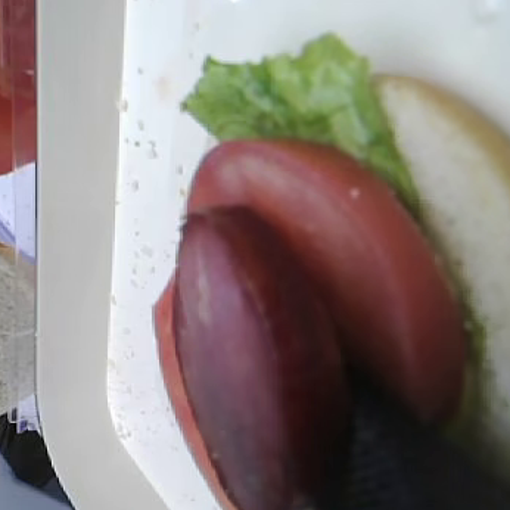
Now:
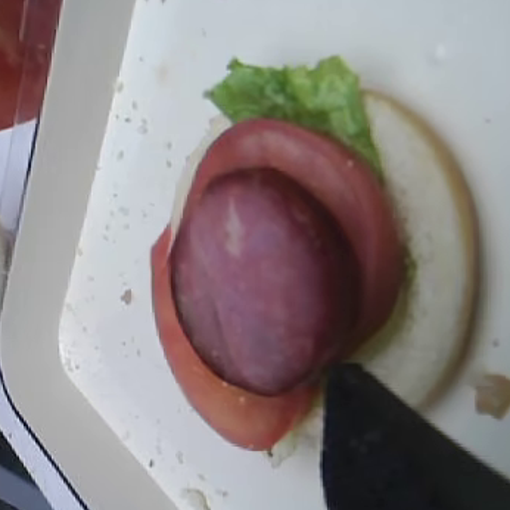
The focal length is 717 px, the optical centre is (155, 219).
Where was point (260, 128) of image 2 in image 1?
[236, 153]
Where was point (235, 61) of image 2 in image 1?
[209, 60]
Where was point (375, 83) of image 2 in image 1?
[402, 63]
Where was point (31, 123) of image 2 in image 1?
[33, 164]
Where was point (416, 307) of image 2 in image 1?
[491, 395]
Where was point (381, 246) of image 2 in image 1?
[417, 313]
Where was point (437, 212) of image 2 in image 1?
[504, 250]
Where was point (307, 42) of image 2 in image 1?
[312, 18]
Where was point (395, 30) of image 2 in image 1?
out of view
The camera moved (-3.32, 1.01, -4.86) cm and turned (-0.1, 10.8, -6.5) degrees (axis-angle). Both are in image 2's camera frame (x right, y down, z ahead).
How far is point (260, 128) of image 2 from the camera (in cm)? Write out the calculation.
In image 1: (236, 153)
Lens distortion: small
Corrected for the turn = (236, 153) rotated by (0.1, -10.8, 6.5) degrees = (108, 154)
Parallax in x = 108 - 260 = -152 px
Pixels from centre = 108 - 155 = -47 px
Depth = (focal length * move right - pixels from centre * move ahead) / parallax = (717 * (-3.32) - (-47) * (-4.86)) / (-152) = (-2380.44 - 228.42) / (-152) = -2608.86 / (-152) = 17.2 cm
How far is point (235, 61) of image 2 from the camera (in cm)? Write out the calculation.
In image 1: (209, 60)
Lens distortion: small
Corrected for the turn = (209, 60) rotated by (0.1, -10.8, 6.5) degrees = (92, 58)
Parallax in x = 92 - 235 = -143 px
Pixels from centre = 92 - 155 = -63 px
Depth = (focal length * move right - pixels from centre * move ahead) / parallax = (717 * (-3.32) - (-63) * (-4.86)) / (-143) = (-2380.44 - 306.18) / (-143) = -2686.62 / (-143) = 18.8 cm
